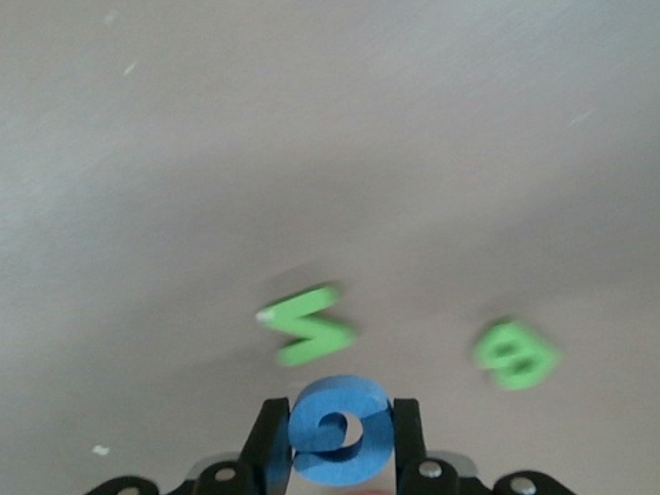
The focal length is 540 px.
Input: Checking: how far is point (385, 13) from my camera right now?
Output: 0.208 metres.
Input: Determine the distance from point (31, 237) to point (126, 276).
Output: 0.043 metres.
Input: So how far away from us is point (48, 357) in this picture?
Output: 0.254 metres.
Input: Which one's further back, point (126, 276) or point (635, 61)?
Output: Point (126, 276).
